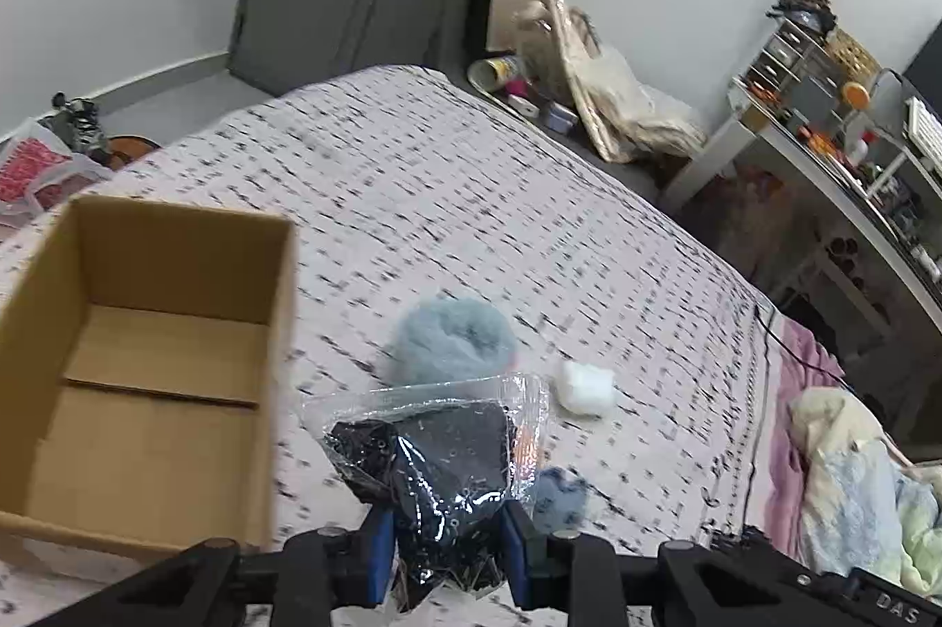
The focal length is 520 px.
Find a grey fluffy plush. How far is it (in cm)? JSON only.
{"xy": [446, 341], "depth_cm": 32.0}
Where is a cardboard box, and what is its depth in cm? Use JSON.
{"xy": [115, 418], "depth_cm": 27.0}
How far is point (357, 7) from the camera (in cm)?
112.2
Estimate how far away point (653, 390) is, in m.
0.434
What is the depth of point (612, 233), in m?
0.596
